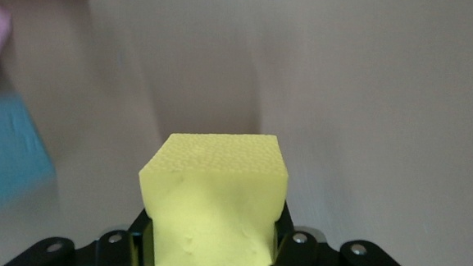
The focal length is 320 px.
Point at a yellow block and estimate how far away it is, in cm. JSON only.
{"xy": [214, 188], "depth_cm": 12.4}
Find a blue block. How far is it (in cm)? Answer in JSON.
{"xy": [11, 161], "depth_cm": 19.8}
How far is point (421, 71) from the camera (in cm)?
20.9
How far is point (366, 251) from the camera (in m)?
0.105
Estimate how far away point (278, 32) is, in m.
0.210
